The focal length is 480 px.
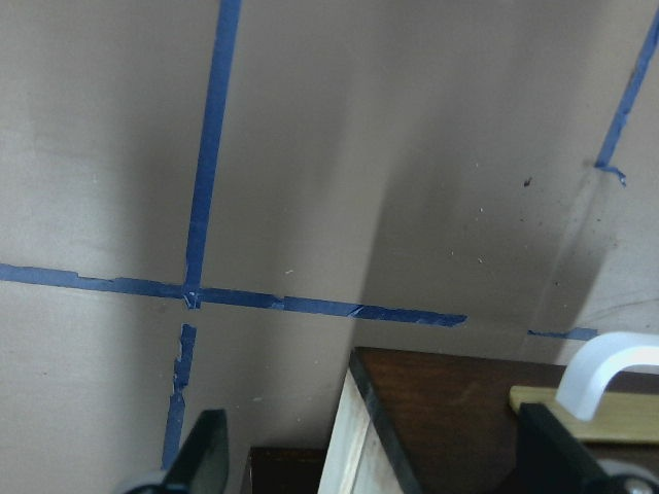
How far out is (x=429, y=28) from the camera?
0.854 ft

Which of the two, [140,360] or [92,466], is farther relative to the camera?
[92,466]

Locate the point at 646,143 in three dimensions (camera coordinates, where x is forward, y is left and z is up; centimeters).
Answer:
(31.0, -20.5, 6.9)

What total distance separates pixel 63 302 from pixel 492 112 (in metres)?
0.273

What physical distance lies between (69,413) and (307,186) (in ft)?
0.676

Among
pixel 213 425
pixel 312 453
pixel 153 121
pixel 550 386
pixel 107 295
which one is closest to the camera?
pixel 213 425

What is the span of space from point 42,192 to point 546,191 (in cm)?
29.7

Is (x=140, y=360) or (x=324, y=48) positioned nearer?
(x=324, y=48)

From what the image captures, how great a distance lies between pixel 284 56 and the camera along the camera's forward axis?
251 millimetres

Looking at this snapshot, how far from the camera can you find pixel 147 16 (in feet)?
0.764

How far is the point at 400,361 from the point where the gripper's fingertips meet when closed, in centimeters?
4.7

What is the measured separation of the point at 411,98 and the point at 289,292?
0.449 feet

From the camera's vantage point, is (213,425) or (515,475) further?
(515,475)

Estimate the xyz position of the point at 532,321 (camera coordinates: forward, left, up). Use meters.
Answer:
(0.343, -0.144, -0.052)

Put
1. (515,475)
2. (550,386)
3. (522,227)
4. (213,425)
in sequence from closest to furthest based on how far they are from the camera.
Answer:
(213,425) → (515,475) → (550,386) → (522,227)

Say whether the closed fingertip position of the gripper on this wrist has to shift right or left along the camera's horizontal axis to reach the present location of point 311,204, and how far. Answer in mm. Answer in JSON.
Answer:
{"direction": "left", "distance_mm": 25}

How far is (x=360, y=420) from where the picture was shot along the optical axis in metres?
0.188

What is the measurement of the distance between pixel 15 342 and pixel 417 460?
0.244 m

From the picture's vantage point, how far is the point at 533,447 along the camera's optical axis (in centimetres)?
13.4

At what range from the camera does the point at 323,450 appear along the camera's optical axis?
34.7cm

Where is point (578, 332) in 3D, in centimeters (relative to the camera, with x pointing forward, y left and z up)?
(35.5, -18.3, -6.3)

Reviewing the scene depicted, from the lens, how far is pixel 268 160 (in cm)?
26.8

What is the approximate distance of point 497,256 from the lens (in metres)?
0.319

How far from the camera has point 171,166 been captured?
25.9cm

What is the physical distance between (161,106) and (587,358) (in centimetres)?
22.8

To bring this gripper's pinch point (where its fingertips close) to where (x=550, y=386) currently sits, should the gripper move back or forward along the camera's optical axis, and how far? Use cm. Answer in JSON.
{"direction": "forward", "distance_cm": 4.1}

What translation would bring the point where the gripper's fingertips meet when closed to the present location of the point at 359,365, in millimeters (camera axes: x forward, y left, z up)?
(41, 1, 8)
